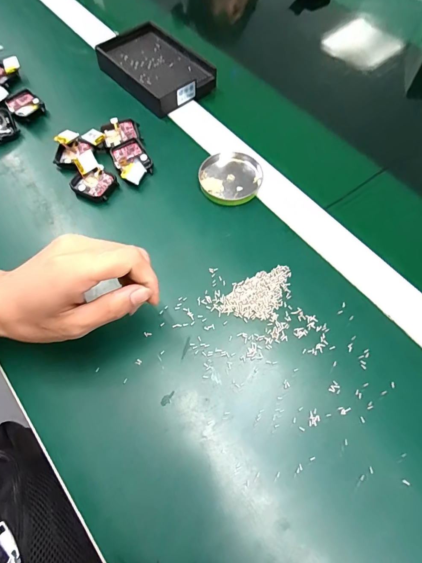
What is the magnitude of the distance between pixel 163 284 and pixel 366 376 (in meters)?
0.193

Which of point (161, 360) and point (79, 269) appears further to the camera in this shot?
point (161, 360)

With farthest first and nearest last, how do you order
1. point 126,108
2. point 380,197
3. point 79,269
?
point 126,108 → point 380,197 → point 79,269

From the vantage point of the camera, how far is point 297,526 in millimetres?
217

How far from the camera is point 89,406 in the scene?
0.248m

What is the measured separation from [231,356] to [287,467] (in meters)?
0.095

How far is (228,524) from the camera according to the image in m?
0.216

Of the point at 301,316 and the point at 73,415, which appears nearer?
the point at 73,415

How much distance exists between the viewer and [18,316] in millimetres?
211

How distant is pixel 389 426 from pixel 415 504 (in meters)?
0.054

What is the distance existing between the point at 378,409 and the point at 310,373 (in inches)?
2.26

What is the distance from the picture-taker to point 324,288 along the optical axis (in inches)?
12.18

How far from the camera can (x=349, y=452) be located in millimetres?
242

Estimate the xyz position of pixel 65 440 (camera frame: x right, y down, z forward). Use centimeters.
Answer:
(-11.4, 12.5, 23.3)

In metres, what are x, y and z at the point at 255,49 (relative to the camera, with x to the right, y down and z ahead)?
(0.161, -0.889, 1.447)

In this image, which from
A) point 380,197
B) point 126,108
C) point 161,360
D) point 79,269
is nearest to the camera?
point 79,269

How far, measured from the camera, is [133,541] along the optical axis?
0.676ft

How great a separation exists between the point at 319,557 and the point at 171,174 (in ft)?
1.196

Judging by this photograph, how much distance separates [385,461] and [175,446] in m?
0.158

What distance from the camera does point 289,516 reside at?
0.720 ft

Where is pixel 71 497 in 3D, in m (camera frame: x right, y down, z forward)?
(-0.103, 0.160, 0.215)

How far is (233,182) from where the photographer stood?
1.209ft

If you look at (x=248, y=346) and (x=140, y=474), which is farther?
(x=248, y=346)
